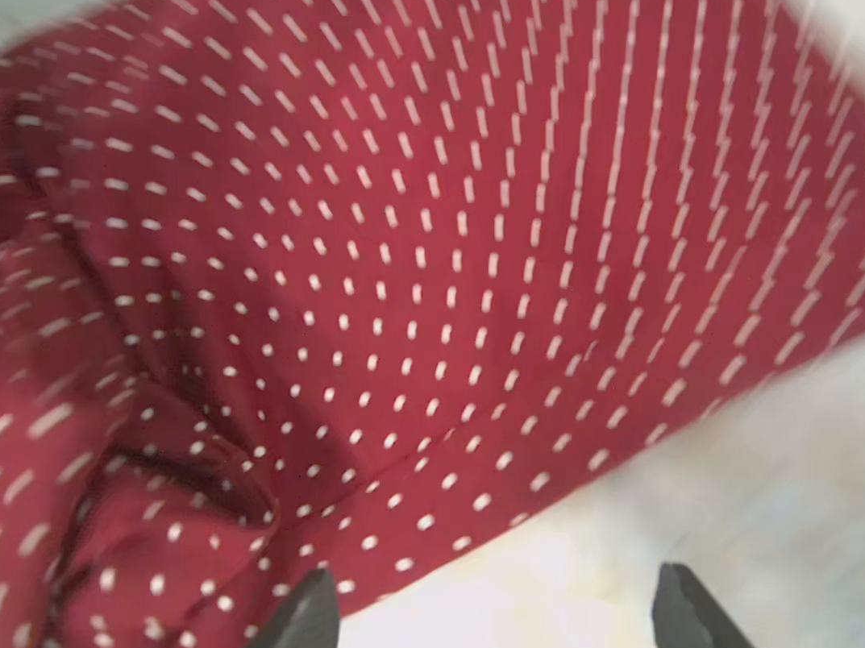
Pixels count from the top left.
Question: What forward advance puts the fingertips level with the cloth near (451, 226), in centimetres? Return JSON.
Answer: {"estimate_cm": 10.6}

Question: Is the target, the cloth near (451, 226), left or right of where the fingers are? Return JSON.
Answer: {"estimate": "left"}

